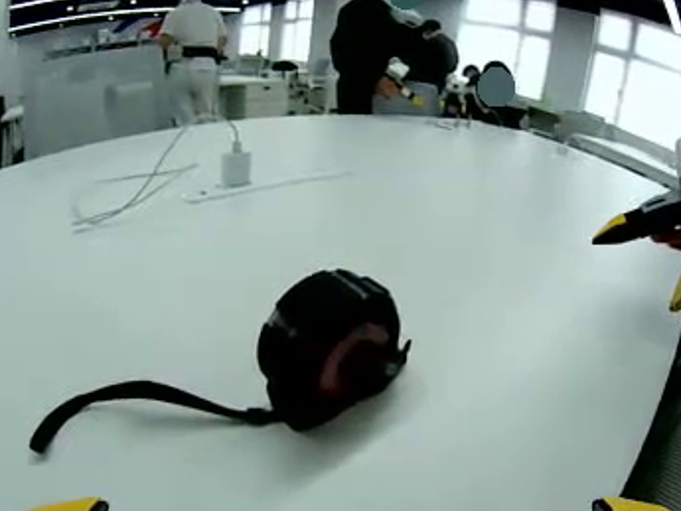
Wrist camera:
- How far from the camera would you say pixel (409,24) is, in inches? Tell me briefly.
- Seen from the camera, pixel (409,24) lies at a depth of 59.4 in.
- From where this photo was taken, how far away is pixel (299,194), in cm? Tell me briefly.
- The distance between the lens and pixel (299,194) is 63.2 cm.
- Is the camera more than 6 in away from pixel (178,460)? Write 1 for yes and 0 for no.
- 1
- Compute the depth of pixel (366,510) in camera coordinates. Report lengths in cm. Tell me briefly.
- The estimated depth of pixel (366,510) from the camera is 19.2 cm.
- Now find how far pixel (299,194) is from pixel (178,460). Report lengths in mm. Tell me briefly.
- Taking depth into account, pixel (178,460) and pixel (299,194) are 474 mm apart.
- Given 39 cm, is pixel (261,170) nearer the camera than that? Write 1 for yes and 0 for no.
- 0
